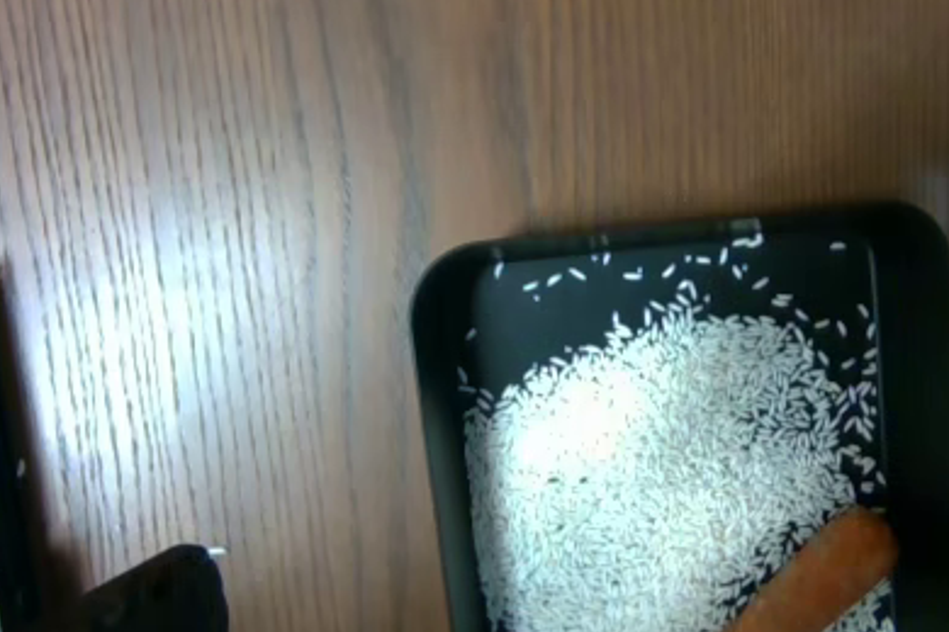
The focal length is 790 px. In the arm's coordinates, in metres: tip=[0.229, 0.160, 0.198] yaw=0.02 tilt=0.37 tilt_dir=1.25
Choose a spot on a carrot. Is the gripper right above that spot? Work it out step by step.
Carrot: pixel (843, 560)
Going straight down, the gripper lands at: (518, 337)
Error right in the image ≈ 0.121 m
Error up in the image ≈ -0.083 m
Image right, in the arm's axes = (cos(yaw), sin(yaw)) = (cos(0.02), sin(0.02)) = (1.000, 0.020)
Image up, in the arm's axes = (-sin(yaw), cos(yaw)) = (-0.020, 1.000)
Move = error right · image right + error up · image up = 0.121 · (1.000, 0.020) + (-0.083) · (-0.020, 1.000) = (0.123, -0.081) m
Target = tip + move = (0.229, 0.160) + (0.123, -0.081) = (0.352, 0.079) m
Distance to move = √(0.123² + (-0.081)²) = 0.147 m
Lined up (within 0.02 m)? 0.147 ≥ 0.02, so no
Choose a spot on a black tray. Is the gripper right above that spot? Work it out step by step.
Black tray: pixel (891, 266)
Going straight down, the gripper lands at: (518, 337)
Error right in the image ≈ 0.143 m
Error up in the image ≈ 0.028 m
Image right, in the arm's axes = (cos(yaw), sin(yaw)) = (cos(0.02), sin(0.02)) = (1.000, 0.020)
Image up, in the arm's axes = (-sin(yaw), cos(yaw)) = (-0.020, 1.000)
Move = error right · image right + error up · image up = 0.143 · (1.000, 0.020) + 0.028 · (-0.020, 1.000) = (0.142, 0.031) m
Target = tip + move = (0.229, 0.160) + (0.142, 0.031) = (0.371, 0.191) m
Distance to move = √(0.142² + 0.031²) = 0.145 m
Lined up (within 0.02 m)? 0.145 ≥ 0.02, so no
